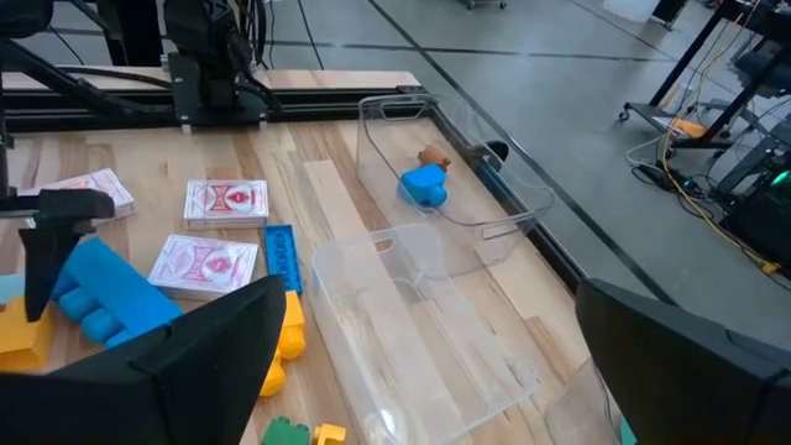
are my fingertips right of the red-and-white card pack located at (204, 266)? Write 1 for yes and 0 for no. 1
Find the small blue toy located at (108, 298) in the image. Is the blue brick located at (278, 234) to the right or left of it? Right
